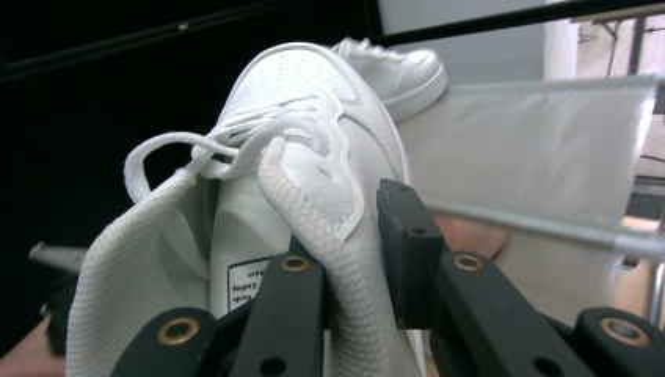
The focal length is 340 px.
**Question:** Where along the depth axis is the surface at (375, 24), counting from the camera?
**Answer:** Approximately 1.57 m.

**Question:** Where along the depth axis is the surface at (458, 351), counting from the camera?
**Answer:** Approximately 0.07 m.

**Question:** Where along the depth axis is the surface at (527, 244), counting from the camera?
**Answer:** Approximately 0.43 m.

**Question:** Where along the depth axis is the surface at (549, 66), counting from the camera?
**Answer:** Approximately 1.51 m.

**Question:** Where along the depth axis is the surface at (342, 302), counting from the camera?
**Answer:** Approximately 0.07 m.

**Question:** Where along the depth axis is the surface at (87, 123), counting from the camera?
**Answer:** Approximately 0.96 m.

